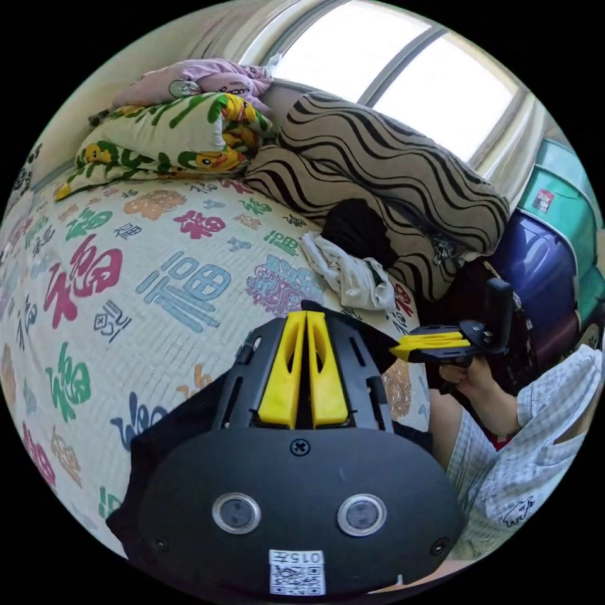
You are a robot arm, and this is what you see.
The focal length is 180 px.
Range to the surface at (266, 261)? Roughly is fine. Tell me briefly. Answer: That's 43 centimeters.
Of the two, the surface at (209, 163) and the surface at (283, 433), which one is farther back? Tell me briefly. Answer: The surface at (209, 163) sits farther back.
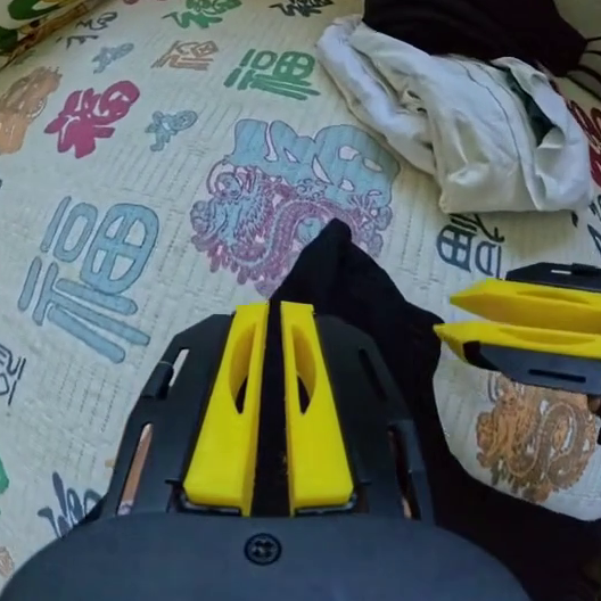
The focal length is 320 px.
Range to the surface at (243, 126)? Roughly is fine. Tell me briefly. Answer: That's 32 centimeters.
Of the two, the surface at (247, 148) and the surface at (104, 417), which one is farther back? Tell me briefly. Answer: The surface at (247, 148) sits farther back.
